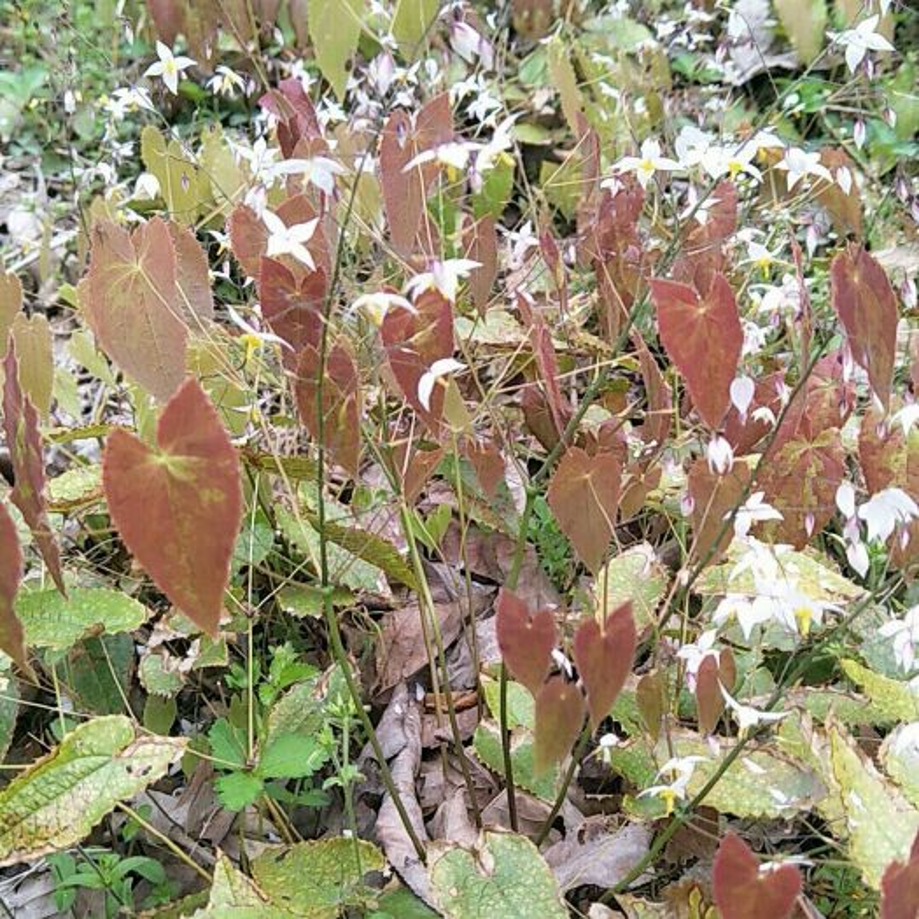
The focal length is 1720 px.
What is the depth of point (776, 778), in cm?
62.5
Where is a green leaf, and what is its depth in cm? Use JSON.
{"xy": [737, 783], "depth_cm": 62.7}
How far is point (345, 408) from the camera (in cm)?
58.9
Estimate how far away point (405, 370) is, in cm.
58.4
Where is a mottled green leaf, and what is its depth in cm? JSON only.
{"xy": [76, 615], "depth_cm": 68.9}
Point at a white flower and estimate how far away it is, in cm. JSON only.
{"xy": [441, 277], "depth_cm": 55.4}
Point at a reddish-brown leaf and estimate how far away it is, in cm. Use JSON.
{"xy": [179, 503], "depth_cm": 46.8}
